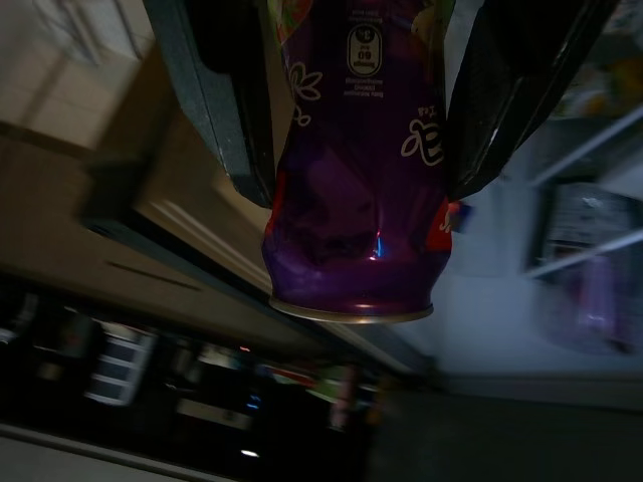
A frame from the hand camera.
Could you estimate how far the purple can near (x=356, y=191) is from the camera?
8.6 centimeters, roughly.

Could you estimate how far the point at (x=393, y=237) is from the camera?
8.5 centimeters, roughly.

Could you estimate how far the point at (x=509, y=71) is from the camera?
6.7 centimeters, roughly.

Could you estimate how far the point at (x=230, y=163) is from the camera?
8.2 centimeters, roughly.

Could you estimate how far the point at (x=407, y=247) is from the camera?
8.6 centimeters, roughly.

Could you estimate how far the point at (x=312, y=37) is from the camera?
8.8 centimeters, roughly.

